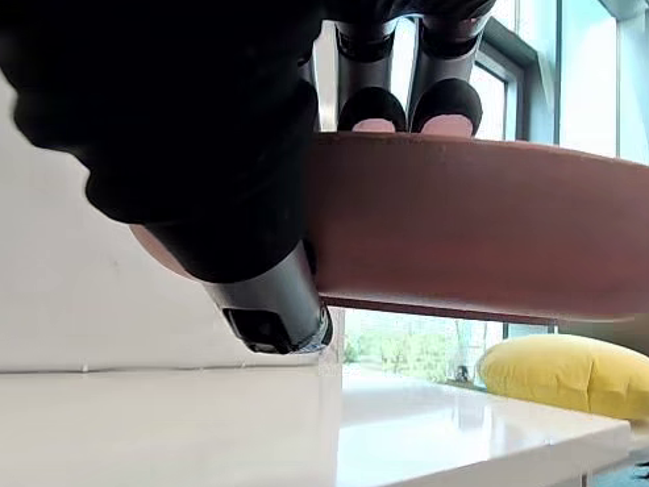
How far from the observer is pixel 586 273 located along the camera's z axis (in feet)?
0.28

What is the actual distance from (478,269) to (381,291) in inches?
0.84

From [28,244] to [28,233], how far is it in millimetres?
12

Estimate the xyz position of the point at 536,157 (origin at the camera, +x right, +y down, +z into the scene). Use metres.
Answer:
(0.040, -0.016, 0.078)

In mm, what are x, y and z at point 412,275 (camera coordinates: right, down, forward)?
(19, 7, 87)

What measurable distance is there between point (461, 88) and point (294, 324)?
0.10m

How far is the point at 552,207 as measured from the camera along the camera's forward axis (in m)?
0.08

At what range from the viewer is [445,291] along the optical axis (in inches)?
3.52

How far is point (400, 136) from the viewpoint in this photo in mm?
78

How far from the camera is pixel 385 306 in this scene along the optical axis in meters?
0.11

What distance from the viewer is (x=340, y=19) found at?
0.11 m

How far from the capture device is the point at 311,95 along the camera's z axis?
0.06 m

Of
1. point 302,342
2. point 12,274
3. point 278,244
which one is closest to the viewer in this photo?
point 278,244

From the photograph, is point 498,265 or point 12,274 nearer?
point 498,265

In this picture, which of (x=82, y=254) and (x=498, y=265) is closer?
(x=498, y=265)

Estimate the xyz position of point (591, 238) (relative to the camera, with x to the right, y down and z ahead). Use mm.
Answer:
(54, -1, 83)

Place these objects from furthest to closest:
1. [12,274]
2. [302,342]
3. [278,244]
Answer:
[12,274]
[302,342]
[278,244]

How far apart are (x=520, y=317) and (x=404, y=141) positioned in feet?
0.21

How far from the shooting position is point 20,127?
52 millimetres

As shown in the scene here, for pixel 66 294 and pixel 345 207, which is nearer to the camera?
pixel 345 207

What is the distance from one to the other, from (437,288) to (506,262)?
15mm

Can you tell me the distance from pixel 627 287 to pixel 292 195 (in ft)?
0.25

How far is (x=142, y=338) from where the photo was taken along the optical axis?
1.603 feet
